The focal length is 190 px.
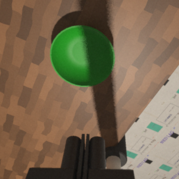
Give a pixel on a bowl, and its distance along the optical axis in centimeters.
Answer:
[82, 56], 43.9 centimeters

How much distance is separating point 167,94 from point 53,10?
1.187 metres

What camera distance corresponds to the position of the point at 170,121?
1.488 m

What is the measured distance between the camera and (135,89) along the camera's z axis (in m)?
0.477

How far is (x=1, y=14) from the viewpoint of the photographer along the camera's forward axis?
412mm

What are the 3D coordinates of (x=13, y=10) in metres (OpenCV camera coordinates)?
(-0.162, -0.170, 0.404)

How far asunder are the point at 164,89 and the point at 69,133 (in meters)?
0.985

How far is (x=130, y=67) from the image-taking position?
446mm

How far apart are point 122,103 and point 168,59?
0.163m

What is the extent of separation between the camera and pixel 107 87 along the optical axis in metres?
0.482

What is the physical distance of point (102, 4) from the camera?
0.379m

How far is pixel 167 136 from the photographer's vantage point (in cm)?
157.6

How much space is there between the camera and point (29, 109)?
0.546m

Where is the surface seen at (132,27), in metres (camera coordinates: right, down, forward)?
(0.093, -0.133, 0.397)

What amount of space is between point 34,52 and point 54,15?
0.337ft
